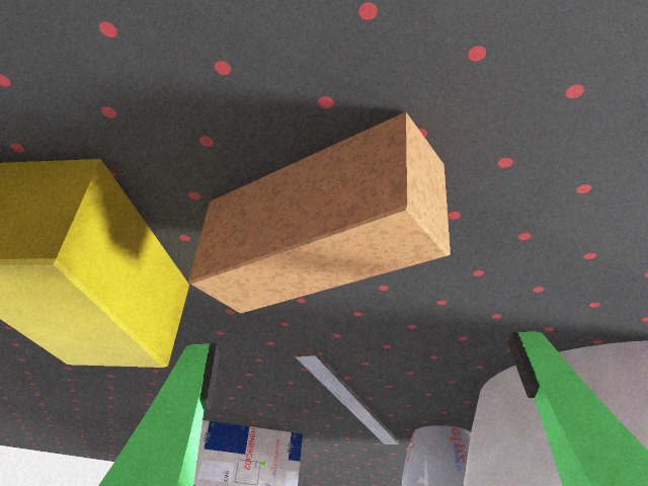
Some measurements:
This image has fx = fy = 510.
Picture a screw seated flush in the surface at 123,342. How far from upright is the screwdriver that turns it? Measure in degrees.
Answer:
0
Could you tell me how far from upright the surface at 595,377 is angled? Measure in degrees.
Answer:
17
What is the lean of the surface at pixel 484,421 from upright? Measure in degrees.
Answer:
15
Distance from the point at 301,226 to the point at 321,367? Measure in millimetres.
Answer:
194
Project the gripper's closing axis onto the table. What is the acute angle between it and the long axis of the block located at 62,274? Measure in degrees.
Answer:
84
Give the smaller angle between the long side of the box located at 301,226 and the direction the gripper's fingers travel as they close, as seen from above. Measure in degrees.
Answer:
34
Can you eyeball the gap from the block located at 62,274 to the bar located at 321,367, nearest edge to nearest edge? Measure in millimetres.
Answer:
95
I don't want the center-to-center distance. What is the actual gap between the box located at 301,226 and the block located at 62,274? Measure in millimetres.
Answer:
32
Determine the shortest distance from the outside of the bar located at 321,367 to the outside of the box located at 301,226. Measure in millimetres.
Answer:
125
